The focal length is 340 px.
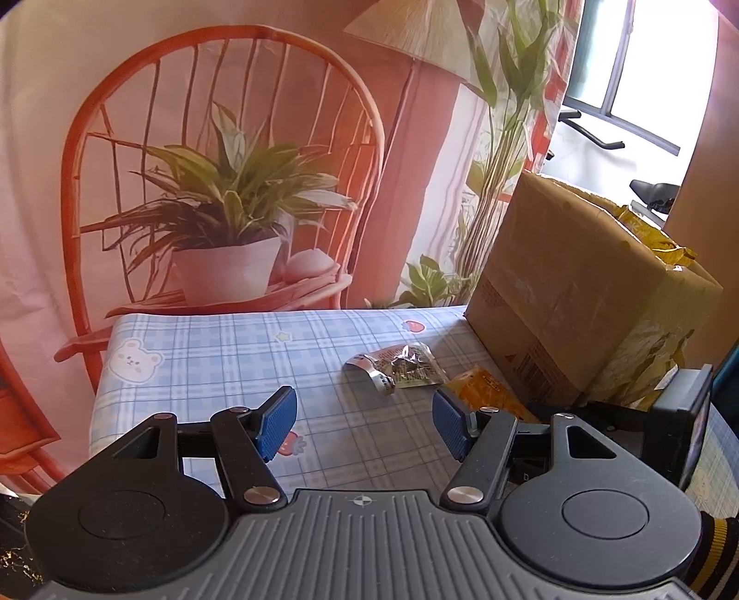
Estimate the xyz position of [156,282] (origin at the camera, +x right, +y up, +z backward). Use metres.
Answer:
(-0.242, 0.034, -0.352)

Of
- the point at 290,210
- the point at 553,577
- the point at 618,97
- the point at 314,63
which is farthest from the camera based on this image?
the point at 618,97

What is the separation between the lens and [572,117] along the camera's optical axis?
2.820 ft

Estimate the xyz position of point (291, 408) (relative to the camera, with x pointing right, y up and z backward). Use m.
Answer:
(-0.028, -0.037, -0.127)

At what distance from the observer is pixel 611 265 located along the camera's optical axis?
9.26 inches

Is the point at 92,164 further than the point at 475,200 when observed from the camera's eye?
No

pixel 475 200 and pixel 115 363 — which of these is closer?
pixel 115 363

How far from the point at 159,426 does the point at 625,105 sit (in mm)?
1977

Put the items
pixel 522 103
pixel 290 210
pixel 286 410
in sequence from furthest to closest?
pixel 522 103, pixel 290 210, pixel 286 410

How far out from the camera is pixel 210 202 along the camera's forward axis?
33.7 cm

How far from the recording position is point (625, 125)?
108.4 centimetres

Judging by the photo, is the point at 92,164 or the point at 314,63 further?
the point at 314,63

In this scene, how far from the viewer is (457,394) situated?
0.320 m

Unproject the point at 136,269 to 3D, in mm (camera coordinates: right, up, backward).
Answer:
(-253, 47, -325)

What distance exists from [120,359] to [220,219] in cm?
18.7

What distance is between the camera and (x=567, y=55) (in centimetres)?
51.4

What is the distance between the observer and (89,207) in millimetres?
249

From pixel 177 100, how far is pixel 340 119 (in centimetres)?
19.6

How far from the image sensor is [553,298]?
0.303m

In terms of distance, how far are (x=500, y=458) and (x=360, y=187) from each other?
43.7 centimetres

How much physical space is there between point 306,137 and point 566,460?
0.393 m

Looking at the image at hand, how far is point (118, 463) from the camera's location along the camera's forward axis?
6.0 cm

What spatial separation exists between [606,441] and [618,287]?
22.3cm
